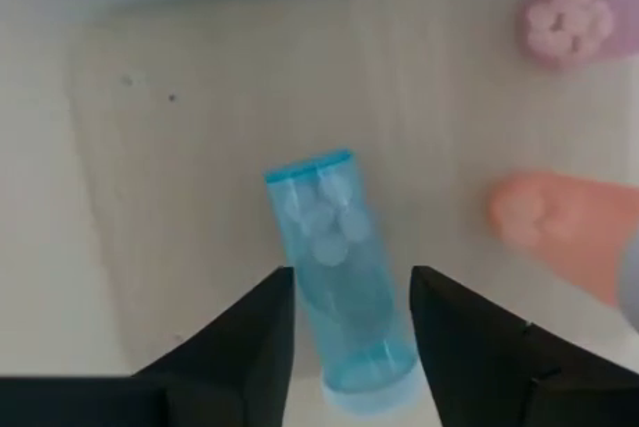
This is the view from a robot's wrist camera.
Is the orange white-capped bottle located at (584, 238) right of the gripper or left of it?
right
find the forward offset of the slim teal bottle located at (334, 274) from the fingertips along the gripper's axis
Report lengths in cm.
roughly 0.8 cm
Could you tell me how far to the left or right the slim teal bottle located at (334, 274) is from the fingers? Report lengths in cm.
left 0.4 cm
